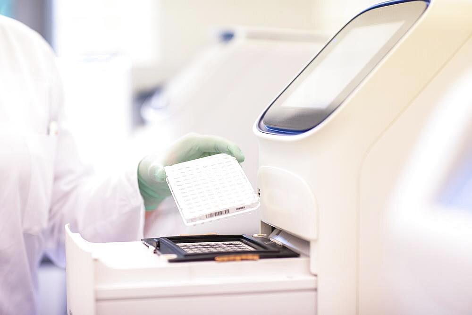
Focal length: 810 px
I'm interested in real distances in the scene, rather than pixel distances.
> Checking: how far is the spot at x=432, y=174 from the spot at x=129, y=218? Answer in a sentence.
A straight line from the spot at x=432, y=174 to the spot at x=129, y=218 would be 0.507 m long.
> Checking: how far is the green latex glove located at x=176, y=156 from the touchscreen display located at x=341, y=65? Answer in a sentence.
A straight line from the green latex glove located at x=176, y=156 to the touchscreen display located at x=341, y=65 would be 0.277 m long.
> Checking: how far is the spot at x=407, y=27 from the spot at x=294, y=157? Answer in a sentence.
A straight line from the spot at x=407, y=27 to the spot at x=294, y=157 would be 0.188 m long.
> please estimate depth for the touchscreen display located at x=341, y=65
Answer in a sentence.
The range from the camera to the touchscreen display located at x=341, y=65 is 0.947 m.
